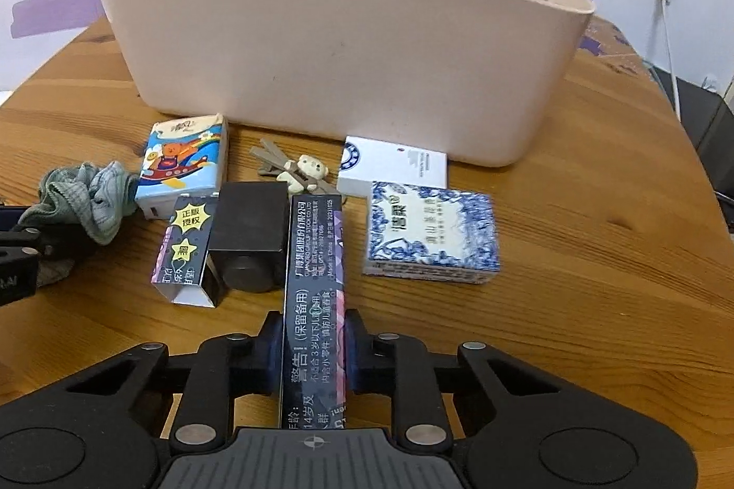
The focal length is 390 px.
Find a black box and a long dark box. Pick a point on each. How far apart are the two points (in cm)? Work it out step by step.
Black box: at (248, 242), depth ≈ 16.4 cm
Long dark box: at (316, 282), depth ≈ 13.7 cm
Gap in the image plane ≈ 3.2 cm
Depth gap = 16.4 − 13.7 = 2.7 cm
Total distance = √(gap in the image plane² + depth gap²) = √(3.2² + 2.7²) = 4.2 cm
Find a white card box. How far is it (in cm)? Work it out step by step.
Pixel: (394, 173)
Edges: (340, 164), (447, 182)
Apparent size = √((447 − 340)² + (182 − 164)²) = 109 px
True size ≈ 6.0 cm
Depth = focal length × true size ÷ apparent size = 390 × 6.0 ÷ 109 = 21.5 cm
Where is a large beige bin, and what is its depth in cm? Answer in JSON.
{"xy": [342, 37], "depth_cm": 16.7}
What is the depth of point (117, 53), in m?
0.342
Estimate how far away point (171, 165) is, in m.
0.204
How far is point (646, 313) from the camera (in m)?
0.168
